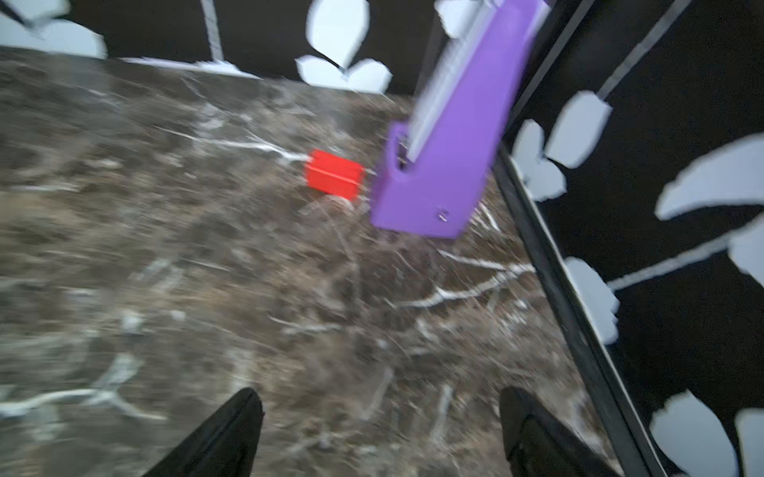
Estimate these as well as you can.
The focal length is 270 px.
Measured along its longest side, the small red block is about 6 cm.
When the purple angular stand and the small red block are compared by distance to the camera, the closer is the purple angular stand.
